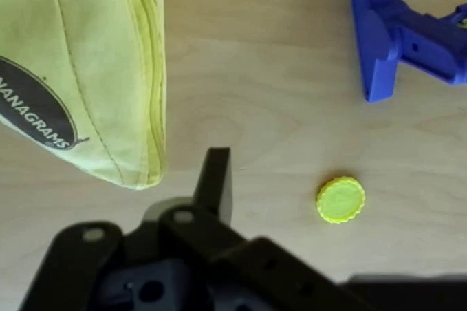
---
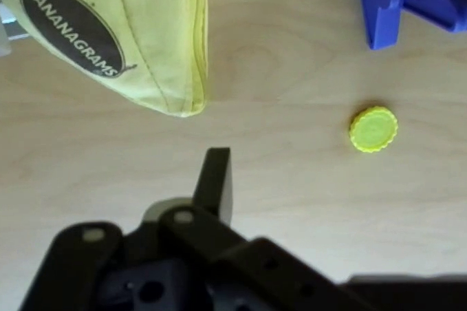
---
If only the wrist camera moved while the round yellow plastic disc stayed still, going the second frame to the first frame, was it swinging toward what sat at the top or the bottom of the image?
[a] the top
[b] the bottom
a
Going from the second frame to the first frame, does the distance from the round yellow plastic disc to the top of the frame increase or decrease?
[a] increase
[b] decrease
a
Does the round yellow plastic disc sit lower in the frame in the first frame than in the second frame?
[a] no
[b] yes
b
